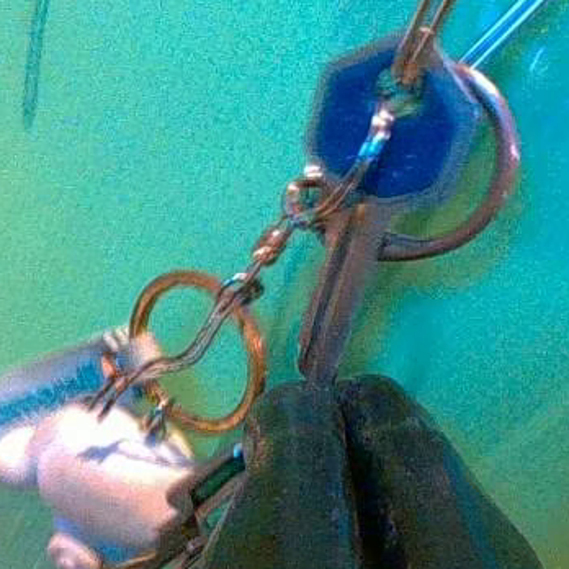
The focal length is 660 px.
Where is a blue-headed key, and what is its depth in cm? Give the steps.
Pixel: (401, 108)
Endpoints: (322, 182), (509, 189)
Size in the image = √((509 - 322)² + (189 - 182)²) = 187 px
Real size ≈ 2.5 cm
Depth = focal length × real size / size in the image = 660 × 2.5 / 187 = 8.8 cm
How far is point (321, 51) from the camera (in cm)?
10.0
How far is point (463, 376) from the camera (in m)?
0.097
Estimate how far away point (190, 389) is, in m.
0.130
